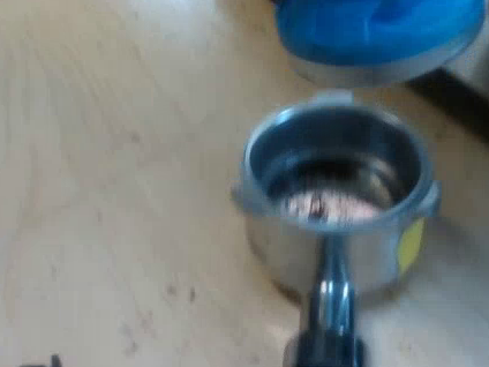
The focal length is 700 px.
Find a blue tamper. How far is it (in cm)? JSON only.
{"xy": [378, 23], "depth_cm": 16.0}
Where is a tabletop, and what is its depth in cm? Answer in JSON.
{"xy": [84, 208], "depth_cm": 25.7}
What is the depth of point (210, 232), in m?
0.251
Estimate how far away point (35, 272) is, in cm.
24.0
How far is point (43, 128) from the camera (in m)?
0.281
